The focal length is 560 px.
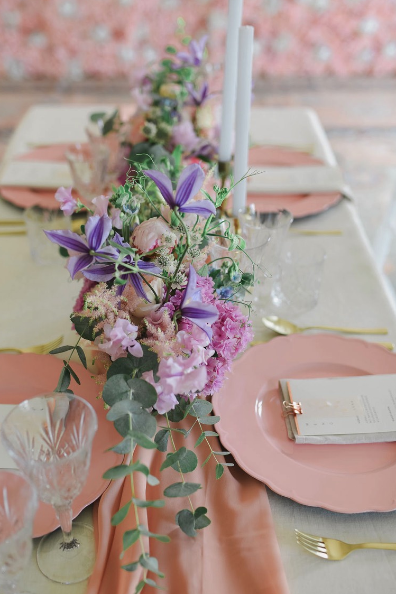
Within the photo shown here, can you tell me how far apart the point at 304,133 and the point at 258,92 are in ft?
8.96

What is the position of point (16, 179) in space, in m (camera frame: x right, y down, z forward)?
(-0.52, -0.33, 1.58)

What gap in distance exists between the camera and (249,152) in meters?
1.76

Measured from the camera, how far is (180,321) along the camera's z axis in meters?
0.81

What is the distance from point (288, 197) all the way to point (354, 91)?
3.43 metres

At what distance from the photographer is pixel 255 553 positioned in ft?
2.43

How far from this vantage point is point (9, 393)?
967 mm

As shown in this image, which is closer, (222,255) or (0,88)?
(222,255)

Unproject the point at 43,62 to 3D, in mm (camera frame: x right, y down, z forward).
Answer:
(-1237, -1883, 4455)

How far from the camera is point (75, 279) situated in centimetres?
84

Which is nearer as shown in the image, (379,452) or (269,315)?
(379,452)

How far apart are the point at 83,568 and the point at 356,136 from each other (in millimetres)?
3754

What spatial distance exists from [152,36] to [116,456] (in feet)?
13.7

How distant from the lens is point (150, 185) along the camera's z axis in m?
1.08

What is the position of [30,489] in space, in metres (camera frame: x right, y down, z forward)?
(-0.19, 0.22, 0.64)

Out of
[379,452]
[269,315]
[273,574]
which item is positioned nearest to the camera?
[273,574]

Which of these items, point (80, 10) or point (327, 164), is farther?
point (80, 10)

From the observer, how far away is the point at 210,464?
2.83ft

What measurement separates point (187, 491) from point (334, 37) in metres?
4.52

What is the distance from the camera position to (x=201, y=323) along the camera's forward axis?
74cm

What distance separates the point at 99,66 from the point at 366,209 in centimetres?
257

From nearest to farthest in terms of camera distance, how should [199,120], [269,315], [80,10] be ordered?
[269,315], [199,120], [80,10]

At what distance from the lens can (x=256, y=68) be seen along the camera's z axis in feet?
15.0
